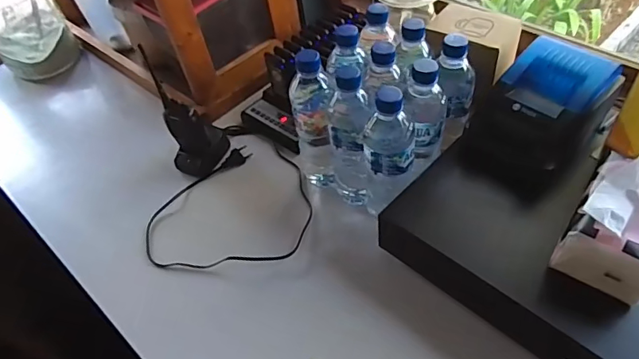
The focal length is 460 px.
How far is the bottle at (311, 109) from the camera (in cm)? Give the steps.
Edge pixels: (312, 49), (312, 185)
Real size ≈ 19.4 cm
Apparent size = 185 − 49 = 136 px
Distance = focal length × real size ÷ apparent size = 460 × 19.4 ÷ 136 = 65.6 cm
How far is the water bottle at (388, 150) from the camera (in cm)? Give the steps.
Edge pixels: (383, 85), (382, 210)
Real size ≈ 16.5 cm
Apparent size = √((383 − 382)² + (210 − 85)²) = 125 px
Distance = focal length × real size ÷ apparent size = 460 × 16.5 ÷ 125 = 60.7 cm
